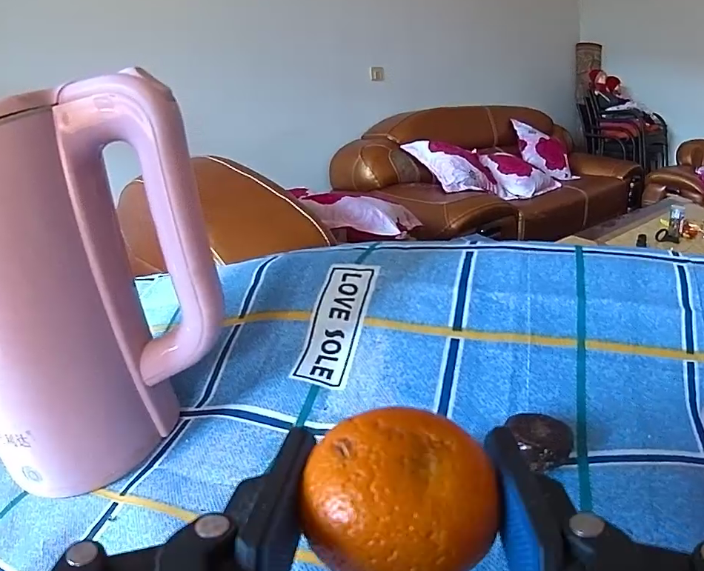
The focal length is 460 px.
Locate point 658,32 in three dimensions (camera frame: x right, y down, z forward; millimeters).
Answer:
(2644, -2385, 2915)

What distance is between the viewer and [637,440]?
0.194m

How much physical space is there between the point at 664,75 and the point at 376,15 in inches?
106.06

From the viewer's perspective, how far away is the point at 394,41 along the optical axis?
250.2cm

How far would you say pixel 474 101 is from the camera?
117.22 inches

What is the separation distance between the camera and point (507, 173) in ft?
7.424

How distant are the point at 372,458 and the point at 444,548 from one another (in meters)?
0.024

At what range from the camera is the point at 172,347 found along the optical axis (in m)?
0.235

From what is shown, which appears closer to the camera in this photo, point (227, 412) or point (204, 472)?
point (204, 472)

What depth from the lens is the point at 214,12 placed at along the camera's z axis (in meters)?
1.877

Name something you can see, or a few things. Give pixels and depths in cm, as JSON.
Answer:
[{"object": "pink kettle", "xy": [42, 292], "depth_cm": 18.6}]

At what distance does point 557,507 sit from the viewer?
0.074 meters

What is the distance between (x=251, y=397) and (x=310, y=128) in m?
2.299

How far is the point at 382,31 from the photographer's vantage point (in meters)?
2.431

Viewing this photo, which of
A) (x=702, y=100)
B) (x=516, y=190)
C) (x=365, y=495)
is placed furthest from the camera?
(x=702, y=100)

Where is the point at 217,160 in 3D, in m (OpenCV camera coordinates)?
(-0.370, -0.344, 1.171)

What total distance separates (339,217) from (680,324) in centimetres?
117.1

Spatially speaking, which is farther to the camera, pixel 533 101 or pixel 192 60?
pixel 533 101
